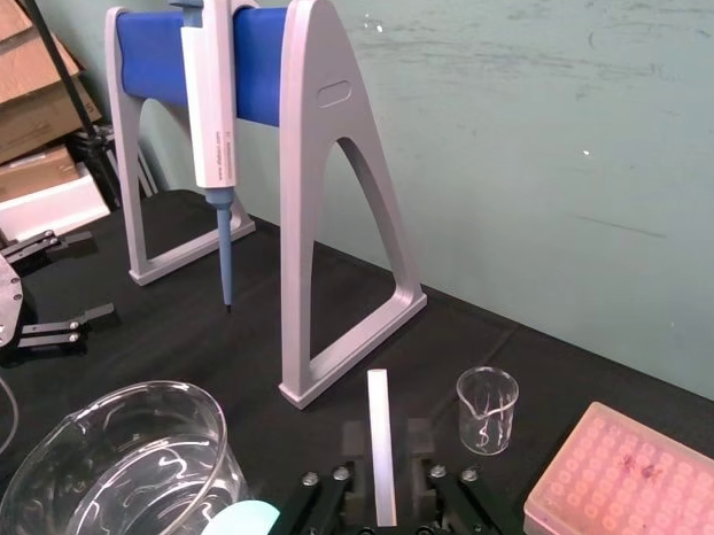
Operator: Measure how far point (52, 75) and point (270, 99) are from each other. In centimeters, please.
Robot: Around 149.3 centimeters.
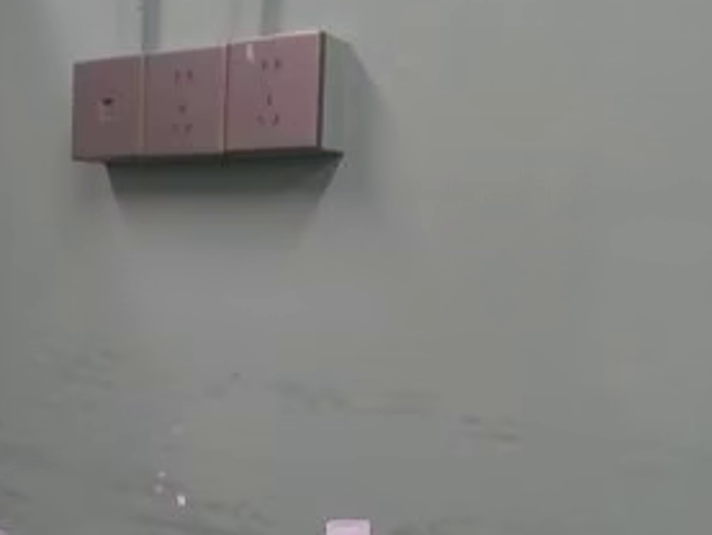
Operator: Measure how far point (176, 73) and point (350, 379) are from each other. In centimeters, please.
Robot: Around 28.2 centimeters.
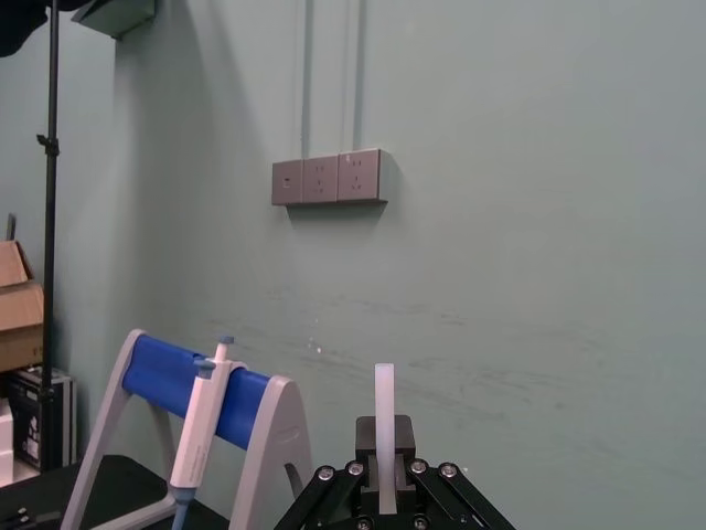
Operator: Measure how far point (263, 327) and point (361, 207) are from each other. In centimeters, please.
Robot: Around 35.9 centimeters.
